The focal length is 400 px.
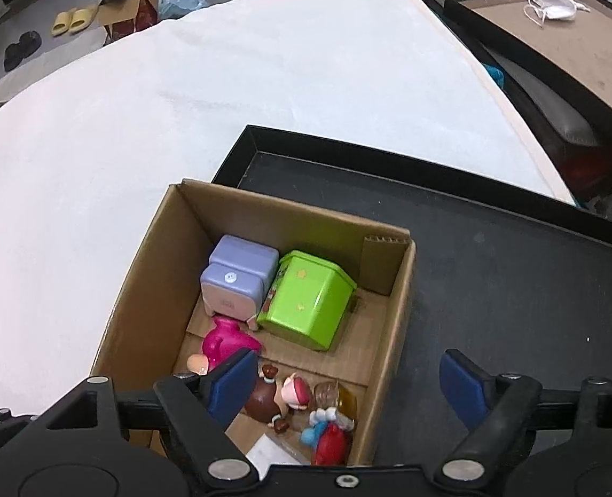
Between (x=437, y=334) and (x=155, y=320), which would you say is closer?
(x=155, y=320)

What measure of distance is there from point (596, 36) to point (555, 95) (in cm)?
26.7

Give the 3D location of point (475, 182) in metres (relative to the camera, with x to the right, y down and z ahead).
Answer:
(0.131, -0.053, 0.288)

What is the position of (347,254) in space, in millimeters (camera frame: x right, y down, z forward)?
(25, 4, 241)

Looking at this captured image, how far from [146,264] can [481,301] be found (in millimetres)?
234

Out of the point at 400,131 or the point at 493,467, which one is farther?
the point at 400,131

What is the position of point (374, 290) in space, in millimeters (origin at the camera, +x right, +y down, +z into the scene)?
(48, 29, 274)

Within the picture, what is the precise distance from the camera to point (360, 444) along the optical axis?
0.17m

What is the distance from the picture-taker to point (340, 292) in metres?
0.25

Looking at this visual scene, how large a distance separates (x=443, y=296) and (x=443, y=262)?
0.089 feet

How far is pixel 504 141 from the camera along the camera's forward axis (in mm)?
339

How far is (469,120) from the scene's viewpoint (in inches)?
14.01

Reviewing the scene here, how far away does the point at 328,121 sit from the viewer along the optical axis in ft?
1.23

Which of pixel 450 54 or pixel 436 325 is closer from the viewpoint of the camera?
pixel 436 325

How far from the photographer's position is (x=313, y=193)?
334 millimetres

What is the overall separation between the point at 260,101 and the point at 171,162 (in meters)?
0.11

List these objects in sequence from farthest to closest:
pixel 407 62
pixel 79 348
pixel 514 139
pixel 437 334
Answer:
pixel 407 62, pixel 514 139, pixel 79 348, pixel 437 334

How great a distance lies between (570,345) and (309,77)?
0.37 meters

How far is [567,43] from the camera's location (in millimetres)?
448

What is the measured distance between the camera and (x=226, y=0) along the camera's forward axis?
1.26 m

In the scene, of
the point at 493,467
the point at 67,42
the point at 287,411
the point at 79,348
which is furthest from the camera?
the point at 67,42

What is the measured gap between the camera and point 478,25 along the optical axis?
439mm

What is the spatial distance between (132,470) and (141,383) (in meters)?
0.21
